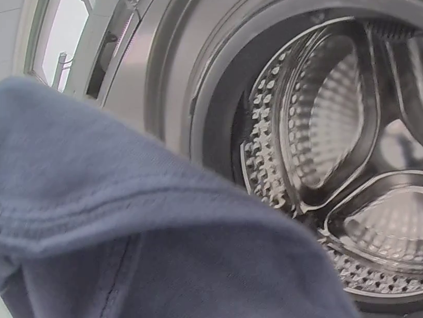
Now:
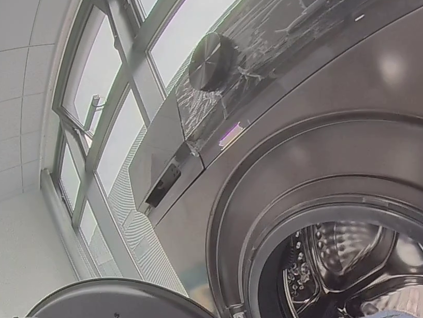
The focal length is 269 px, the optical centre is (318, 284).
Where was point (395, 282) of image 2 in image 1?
[381, 186]
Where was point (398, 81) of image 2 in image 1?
out of view
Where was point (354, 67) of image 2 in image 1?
out of view
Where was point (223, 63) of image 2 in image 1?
out of view
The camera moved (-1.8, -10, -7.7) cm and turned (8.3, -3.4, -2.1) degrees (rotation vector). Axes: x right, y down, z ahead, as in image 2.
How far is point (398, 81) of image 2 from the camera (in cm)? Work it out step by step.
Match in image 1: out of view, so can't triangulate
Estimated depth ≈ 15.3 cm
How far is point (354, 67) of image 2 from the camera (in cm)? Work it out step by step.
Match in image 1: out of view, so can't triangulate
Estimated depth ≈ 16.1 cm
